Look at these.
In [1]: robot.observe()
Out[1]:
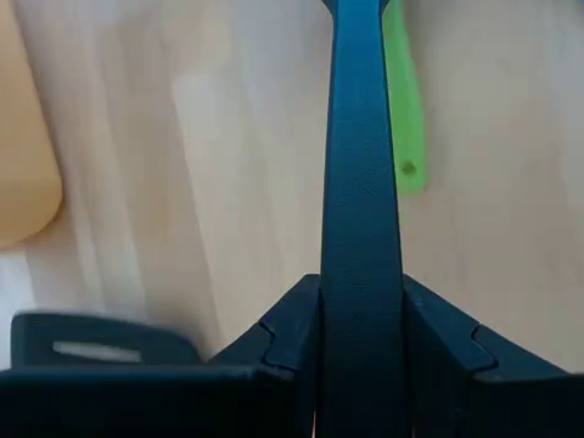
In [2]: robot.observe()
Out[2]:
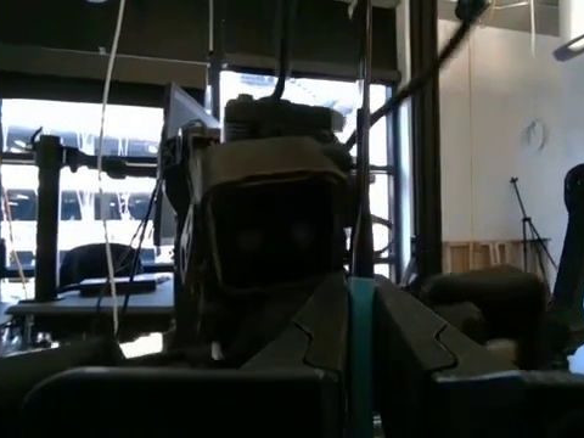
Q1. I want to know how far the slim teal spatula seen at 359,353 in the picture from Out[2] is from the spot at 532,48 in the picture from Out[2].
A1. 3.711 metres

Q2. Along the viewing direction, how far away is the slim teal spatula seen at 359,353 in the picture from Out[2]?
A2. 0.085 metres

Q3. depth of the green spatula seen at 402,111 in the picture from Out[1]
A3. 0.185 metres

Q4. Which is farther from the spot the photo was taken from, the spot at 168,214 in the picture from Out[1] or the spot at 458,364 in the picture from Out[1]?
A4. the spot at 168,214 in the picture from Out[1]

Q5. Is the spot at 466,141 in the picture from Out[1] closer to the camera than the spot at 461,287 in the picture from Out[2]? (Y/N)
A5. N

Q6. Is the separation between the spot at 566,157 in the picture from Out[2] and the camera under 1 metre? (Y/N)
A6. N

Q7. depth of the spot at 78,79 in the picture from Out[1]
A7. 0.262 metres

